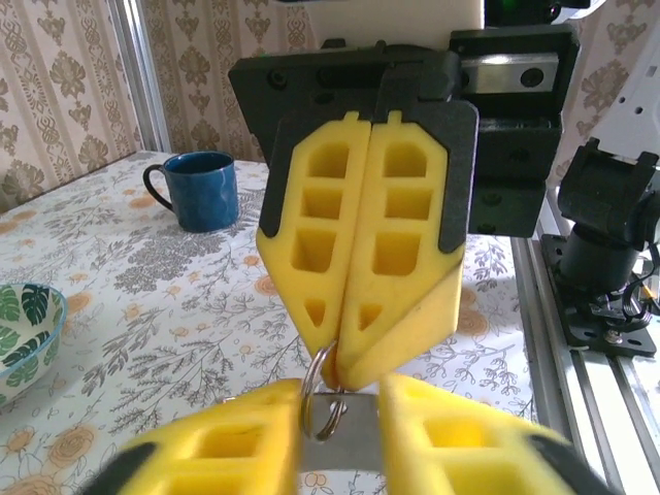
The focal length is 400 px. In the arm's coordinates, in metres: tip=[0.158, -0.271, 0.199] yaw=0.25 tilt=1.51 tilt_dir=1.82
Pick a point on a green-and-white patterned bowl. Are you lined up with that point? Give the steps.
Green-and-white patterned bowl: pixel (33, 308)
Going straight down, the gripper lands at: (341, 395)
Error right in the image ≈ -0.265 m
Error up in the image ≈ 0.209 m
Image right, in the arm's axes = (cos(yaw), sin(yaw)) = (cos(0.25), sin(0.25)) = (0.969, 0.247)
Image up, in the arm's axes = (-sin(yaw), cos(yaw)) = (-0.247, 0.969)
Move = error right × image right + error up × image up = -0.265 × (0.969, 0.247) + 0.209 × (-0.247, 0.969) = (-0.308, 0.137) m
New position = tip + move = (0.158, -0.271) + (-0.308, 0.137) = (-0.150, -0.134) m
Distance to move = √((-0.308)² + 0.137²) = 0.337 m
Lined up (within 0.02 m)? 0.337 ≥ 0.02, so no
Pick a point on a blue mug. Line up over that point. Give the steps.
Blue mug: pixel (200, 177)
Going straight down, the gripper lands at: (341, 395)
Error right in the image ≈ -0.165 m
Error up in the image ≈ 0.398 m
Image right, in the arm's axes = (cos(yaw), sin(yaw)) = (cos(0.25), sin(0.25)) = (0.969, 0.247)
Image up, in the arm's axes = (-sin(yaw), cos(yaw)) = (-0.247, 0.969)
Move = error right × image right + error up × image up = -0.165 × (0.969, 0.247) + 0.398 × (-0.247, 0.969) = (-0.258, 0.345) m
New position = tip + move = (0.158, -0.271) + (-0.258, 0.345) = (-0.100, 0.074) m
Distance to move = √((-0.258)² + 0.345²) = 0.431 m
Lined up before the move (within 0.02 m)? 0.431 ≥ 0.02, so no
